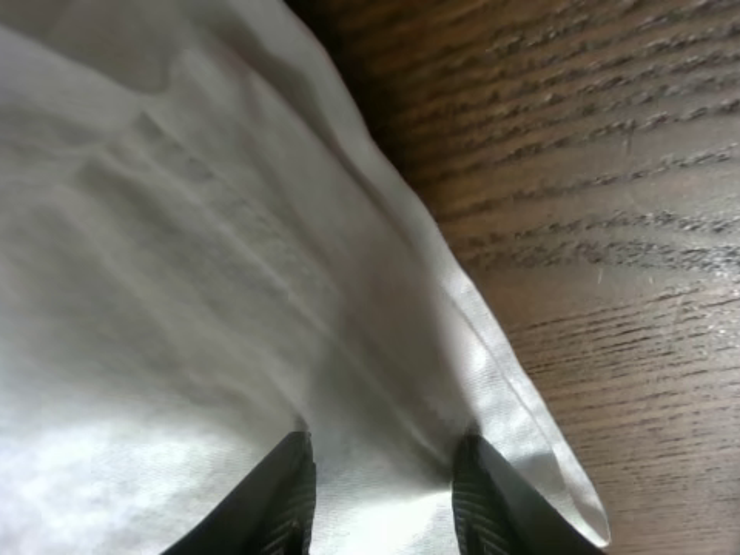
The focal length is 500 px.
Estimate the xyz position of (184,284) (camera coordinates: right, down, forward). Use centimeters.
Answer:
(-3.2, 0.1, 8.8)

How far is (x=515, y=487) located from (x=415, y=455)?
0.102 ft

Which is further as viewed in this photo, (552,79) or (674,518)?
(674,518)

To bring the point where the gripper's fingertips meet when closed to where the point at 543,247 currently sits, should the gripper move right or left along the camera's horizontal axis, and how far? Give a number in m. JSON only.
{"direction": "right", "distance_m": 0.024}

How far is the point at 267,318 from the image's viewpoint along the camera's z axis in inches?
3.45

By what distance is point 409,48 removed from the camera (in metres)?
0.06

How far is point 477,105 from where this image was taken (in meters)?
0.07

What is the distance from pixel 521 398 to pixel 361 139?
0.05 meters

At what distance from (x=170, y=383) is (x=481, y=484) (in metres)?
0.06

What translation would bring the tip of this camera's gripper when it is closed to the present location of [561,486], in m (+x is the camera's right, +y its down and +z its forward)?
(0.036, 0.007, 0.003)

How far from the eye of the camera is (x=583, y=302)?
0.08 metres

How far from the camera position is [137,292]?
9.1cm

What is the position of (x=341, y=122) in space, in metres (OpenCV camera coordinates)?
(-0.004, -0.021, 0.069)

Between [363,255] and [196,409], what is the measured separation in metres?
0.05

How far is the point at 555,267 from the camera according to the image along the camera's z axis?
7.5 cm

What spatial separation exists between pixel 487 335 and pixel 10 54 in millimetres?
82

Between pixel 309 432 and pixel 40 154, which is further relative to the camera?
pixel 309 432

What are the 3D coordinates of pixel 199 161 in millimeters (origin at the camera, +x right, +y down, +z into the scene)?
(-26, -18, 76)

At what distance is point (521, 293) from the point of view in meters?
0.08

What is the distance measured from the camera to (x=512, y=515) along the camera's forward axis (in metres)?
0.06

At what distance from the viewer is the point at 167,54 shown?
0.223ft

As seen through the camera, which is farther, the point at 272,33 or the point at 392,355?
the point at 392,355

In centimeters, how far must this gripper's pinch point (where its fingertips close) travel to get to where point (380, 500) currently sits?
1.7
